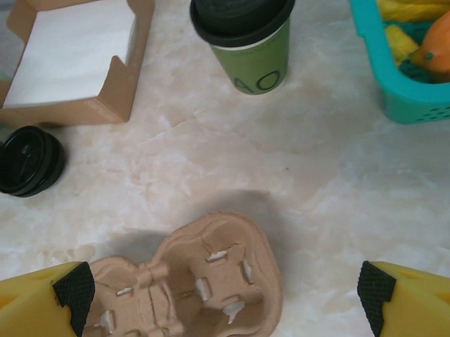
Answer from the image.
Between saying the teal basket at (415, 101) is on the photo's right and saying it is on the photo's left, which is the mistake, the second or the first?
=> the second
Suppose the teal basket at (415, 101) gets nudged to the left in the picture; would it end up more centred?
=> yes
